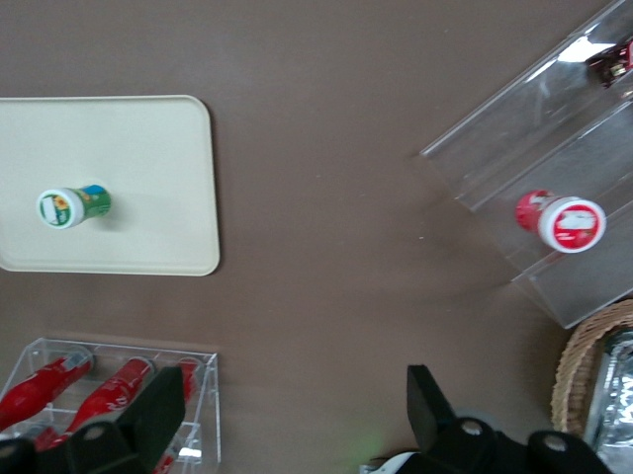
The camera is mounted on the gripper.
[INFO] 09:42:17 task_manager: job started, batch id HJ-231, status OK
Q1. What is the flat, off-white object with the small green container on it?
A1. A tray

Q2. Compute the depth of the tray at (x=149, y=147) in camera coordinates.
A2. The range from the camera to the tray at (x=149, y=147) is 21.9 inches.

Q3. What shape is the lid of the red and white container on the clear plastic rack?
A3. Round

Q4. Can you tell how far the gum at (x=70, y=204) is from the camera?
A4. Along the camera's viewing axis, the gum at (x=70, y=204) is 19.8 inches out.

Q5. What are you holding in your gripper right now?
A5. The gripper is open and doesn't appear to be holding anything.

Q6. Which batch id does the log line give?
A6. The batch id in the log line is HJ-231.

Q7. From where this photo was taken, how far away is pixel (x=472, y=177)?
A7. Relative to the camera, pixel (x=472, y=177) sits at a depth of 21.0 inches.

